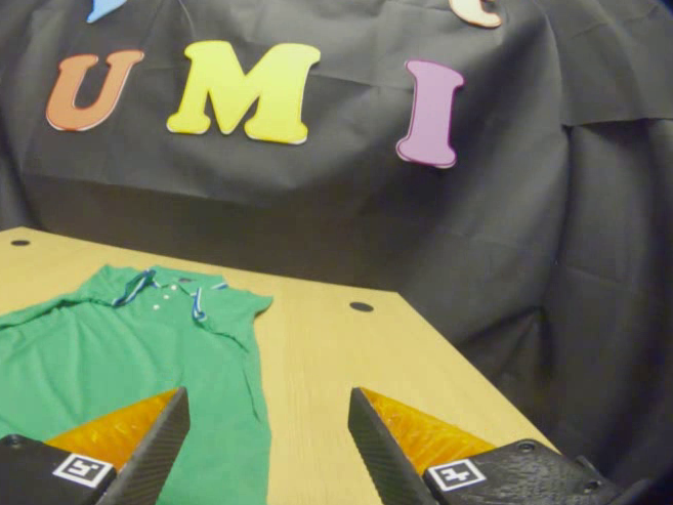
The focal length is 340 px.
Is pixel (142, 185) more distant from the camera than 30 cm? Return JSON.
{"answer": true}
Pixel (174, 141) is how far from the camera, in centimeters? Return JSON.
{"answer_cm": 69.2}
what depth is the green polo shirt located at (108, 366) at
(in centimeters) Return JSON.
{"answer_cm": 29.2}
